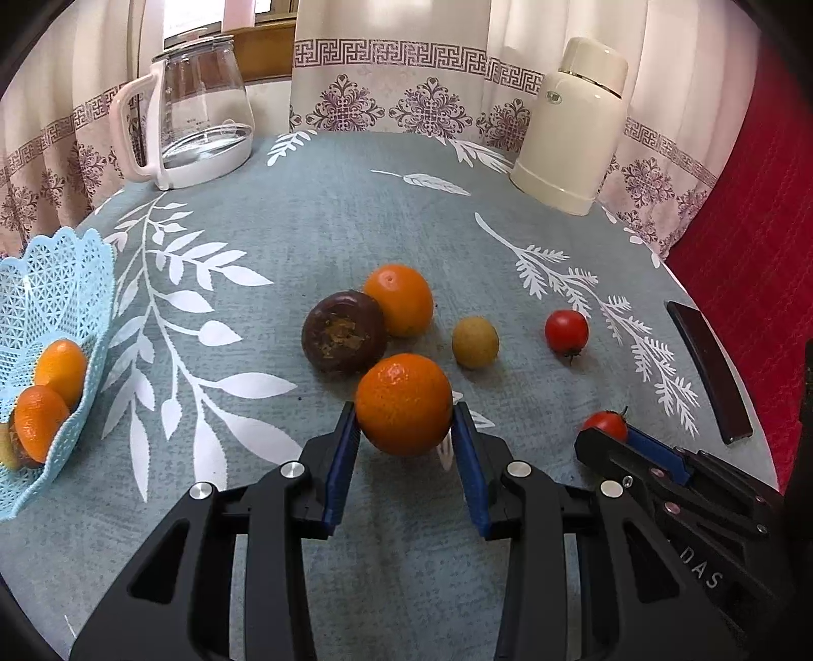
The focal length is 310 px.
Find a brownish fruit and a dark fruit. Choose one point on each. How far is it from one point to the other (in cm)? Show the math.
Brownish fruit: pixel (475, 340), depth ≈ 15.7 cm
Dark fruit: pixel (343, 331), depth ≈ 14.3 cm
Offset in the image plane ≈ 6.5 cm
Depth offset = 15.7 - 14.3 = 1.4 cm
Straight-line distance = sqrt(offset in the image plane^2 + depth offset^2) = sqrt(6.5^2 + 1.4^2) = 6.6 cm
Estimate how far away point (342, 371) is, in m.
0.145
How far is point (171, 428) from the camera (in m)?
0.118
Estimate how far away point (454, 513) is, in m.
0.117
